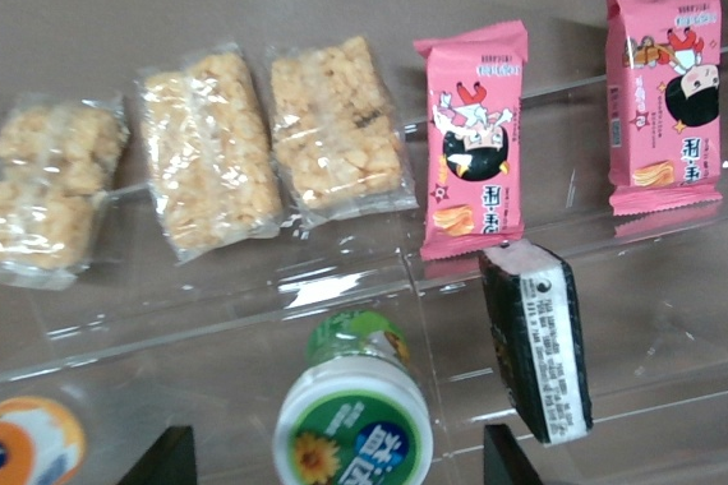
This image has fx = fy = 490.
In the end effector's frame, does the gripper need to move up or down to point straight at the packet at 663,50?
up

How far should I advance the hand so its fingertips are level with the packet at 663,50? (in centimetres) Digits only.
11.0

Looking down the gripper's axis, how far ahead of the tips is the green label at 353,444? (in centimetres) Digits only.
1.0

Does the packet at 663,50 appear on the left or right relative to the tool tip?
right

